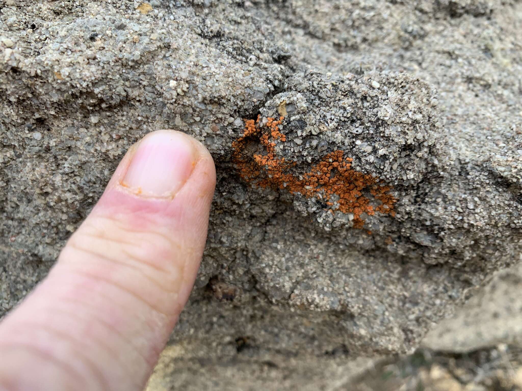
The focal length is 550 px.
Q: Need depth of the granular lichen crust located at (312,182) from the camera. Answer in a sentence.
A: In this image, the depth of the granular lichen crust located at (312,182) is roughly 8.8 cm.
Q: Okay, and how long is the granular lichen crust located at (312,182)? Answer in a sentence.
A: The span of the granular lichen crust located at (312,182) along its longest direction is 2.8 cm.
